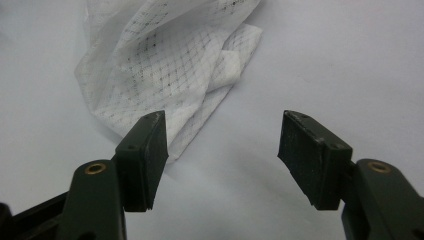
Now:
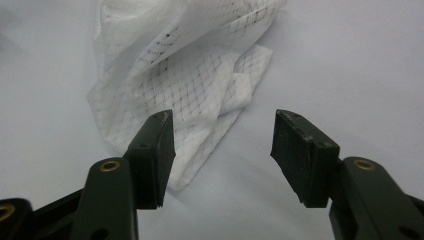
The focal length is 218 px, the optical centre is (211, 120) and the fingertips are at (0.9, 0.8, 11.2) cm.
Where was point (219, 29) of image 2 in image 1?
[207, 6]
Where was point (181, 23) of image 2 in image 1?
out of view
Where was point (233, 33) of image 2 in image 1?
[222, 10]
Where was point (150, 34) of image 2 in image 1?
[135, 5]
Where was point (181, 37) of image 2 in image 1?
[167, 7]
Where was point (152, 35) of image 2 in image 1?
[137, 6]
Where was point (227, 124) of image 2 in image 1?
[216, 100]
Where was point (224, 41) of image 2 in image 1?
[213, 19]
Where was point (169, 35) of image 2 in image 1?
[154, 4]
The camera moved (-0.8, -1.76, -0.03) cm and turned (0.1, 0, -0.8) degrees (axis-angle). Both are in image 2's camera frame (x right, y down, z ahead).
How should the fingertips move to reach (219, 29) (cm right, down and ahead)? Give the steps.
In image 1: (207, 6)
Lens distortion: small
Corrected for the turn = (207, 6) rotated by (-0.1, 0, 0.8) degrees = (209, 6)
Parallax in y = 6 - 29 = -23 px
Pixels from centre = 6 - 120 = -114 px
Depth = (focal length * move down - pixels from centre * move ahead) / parallax = (218 * (-1.76) - (-114) * (-0.03)) / (-23) = (-383.68 - 3.42) / (-23) = -387.1 / (-23) = 16.8 cm
Right of the camera = (x - centre x) * depth / focal length = (219 - 211) * 16.8 / 218 = 0.6 cm
Down from the camera = (y - centre y) * depth / focal length = (29 - 120) * 16.8 / 218 = -7.0 cm
Offset = (right, down, depth) - fingertips = (0.6, -7.0, 16.8) - (0.9, 0.8, 11.2) = (-0.3, -7.8, 5.6) cm
Between the fingers? no
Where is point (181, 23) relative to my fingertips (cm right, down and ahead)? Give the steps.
In image 1: out of view, so can't triangulate
Estimated depth ≈ 13.3 cm
Right of the camera = (x - centre x) * depth / focal length = (181 - 211) * 13.3 / 218 = -1.8 cm
Down from the camera = (y - centre y) * depth / focal length = (23 - 120) * 13.3 / 218 = -5.9 cm
Offset = (right, down, depth) - fingertips = (-1.8, -5.9, 13.3) - (0.9, 0.8, 11.2) = (-2.7, -6.7, 2.1) cm
Between the fingers? no
